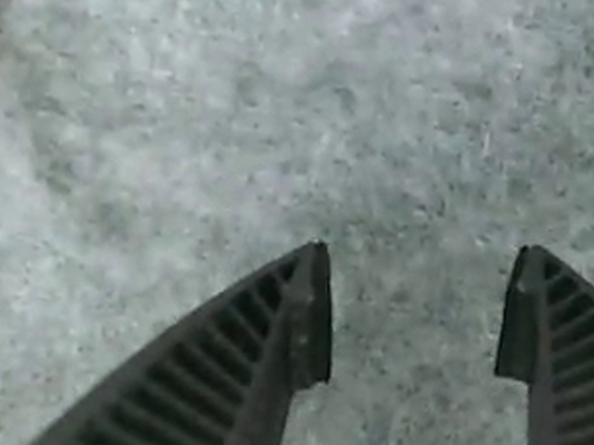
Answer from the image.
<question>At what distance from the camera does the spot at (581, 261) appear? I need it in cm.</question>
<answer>about 14.0cm</answer>
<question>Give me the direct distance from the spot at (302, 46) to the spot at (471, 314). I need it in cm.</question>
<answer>about 4.9cm</answer>
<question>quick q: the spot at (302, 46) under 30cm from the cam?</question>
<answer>yes</answer>
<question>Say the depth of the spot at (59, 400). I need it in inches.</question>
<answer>about 5.2in</answer>
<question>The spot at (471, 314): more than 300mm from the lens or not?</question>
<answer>no</answer>
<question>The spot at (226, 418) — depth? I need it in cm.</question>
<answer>about 9.9cm</answer>
